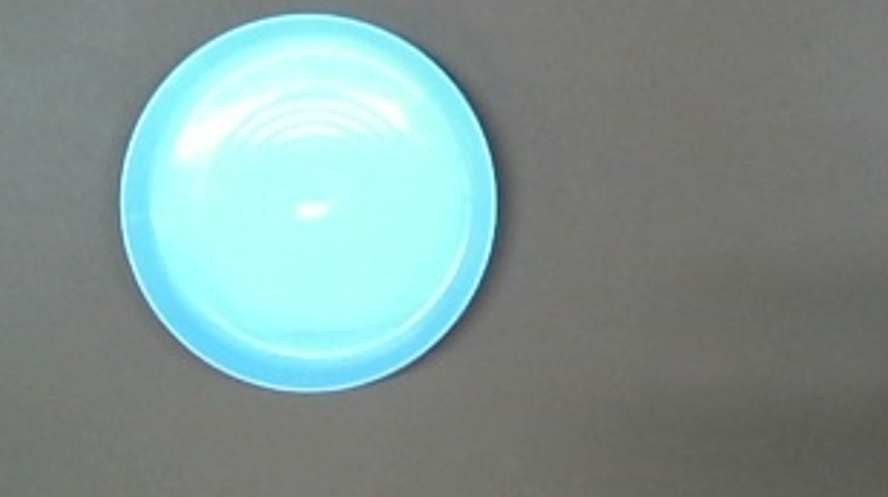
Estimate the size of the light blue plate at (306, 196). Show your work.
True size: about 18.5 cm
Edge pixels: (177, 335), (441, 71)
Apparent size = sqrt((441 - 177)^2 + (335 - 71)^2) = 373 px
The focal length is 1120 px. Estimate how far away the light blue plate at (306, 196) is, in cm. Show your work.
Distance = focal length * true size / apparent size = 1120 * 18.5 / 373 = 55.5 cm
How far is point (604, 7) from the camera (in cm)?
56.1
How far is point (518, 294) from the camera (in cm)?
56.3
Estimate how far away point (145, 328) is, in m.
0.567
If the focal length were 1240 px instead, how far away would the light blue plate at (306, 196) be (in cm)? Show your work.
Distance = focal length * true size / apparent size = 1240 * 18.5 / 373 = 61.5 cm
